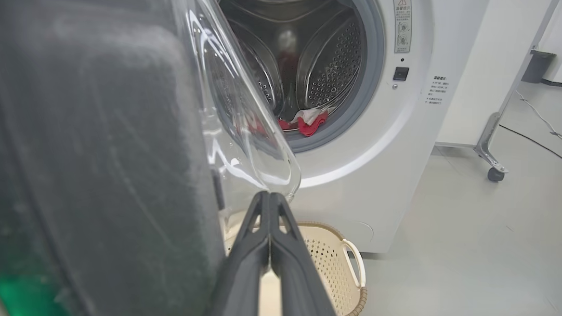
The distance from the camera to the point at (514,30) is 86 cm.
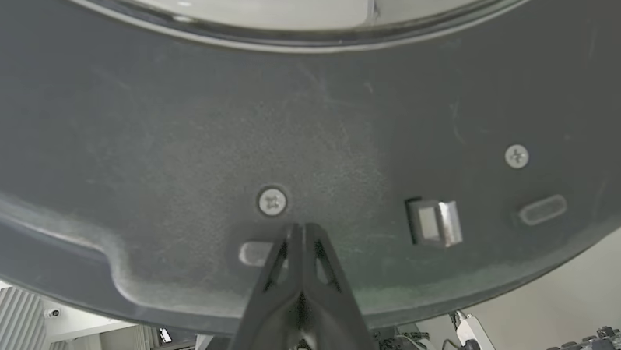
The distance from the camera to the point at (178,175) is 13 cm.
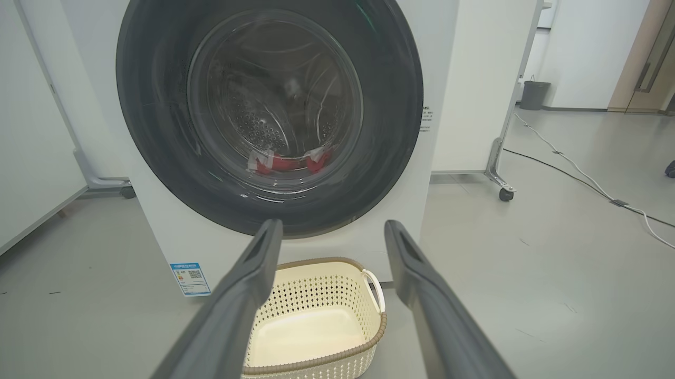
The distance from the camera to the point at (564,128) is 216 cm.
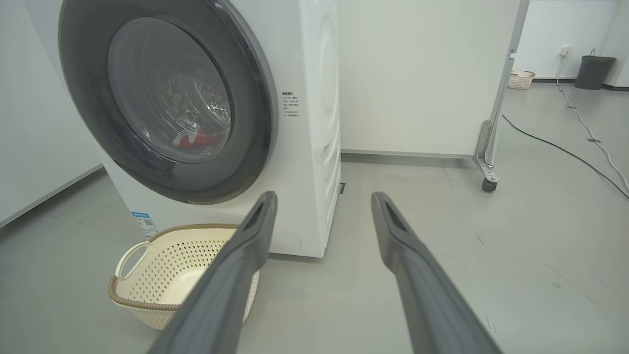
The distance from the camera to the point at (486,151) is 97 cm.
